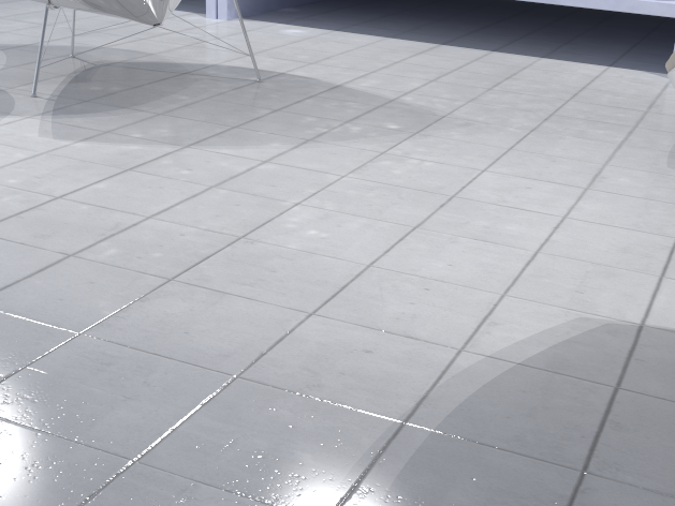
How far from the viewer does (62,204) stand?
2143 millimetres

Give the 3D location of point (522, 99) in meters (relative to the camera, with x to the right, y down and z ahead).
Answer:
(0.65, -0.55, 3.34)

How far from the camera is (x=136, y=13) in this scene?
306 centimetres

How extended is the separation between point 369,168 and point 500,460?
51.8 inches

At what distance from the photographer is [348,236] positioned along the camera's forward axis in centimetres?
203

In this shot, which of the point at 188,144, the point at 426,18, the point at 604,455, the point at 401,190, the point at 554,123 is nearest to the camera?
the point at 604,455

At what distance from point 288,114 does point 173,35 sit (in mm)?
1400

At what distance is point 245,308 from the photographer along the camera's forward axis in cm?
168

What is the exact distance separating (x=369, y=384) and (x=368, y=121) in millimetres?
1610

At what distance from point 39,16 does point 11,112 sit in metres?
1.78

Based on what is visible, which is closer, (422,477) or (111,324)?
(422,477)

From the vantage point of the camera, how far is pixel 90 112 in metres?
2.90

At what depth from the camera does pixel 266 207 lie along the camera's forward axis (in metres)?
2.18

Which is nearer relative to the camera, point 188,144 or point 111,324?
point 111,324

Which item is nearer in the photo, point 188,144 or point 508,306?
point 508,306

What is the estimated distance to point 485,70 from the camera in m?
3.80

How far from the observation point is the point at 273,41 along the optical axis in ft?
13.7

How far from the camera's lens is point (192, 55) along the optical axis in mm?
3787

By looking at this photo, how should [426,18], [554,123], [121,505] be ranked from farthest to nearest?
[426,18] > [554,123] > [121,505]

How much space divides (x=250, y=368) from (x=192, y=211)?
0.72 m

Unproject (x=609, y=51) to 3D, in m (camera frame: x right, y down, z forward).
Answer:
(1.26, -0.93, 4.35)

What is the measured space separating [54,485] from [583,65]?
3.30m

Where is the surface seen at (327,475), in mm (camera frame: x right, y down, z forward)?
(-12, 288, 1233)
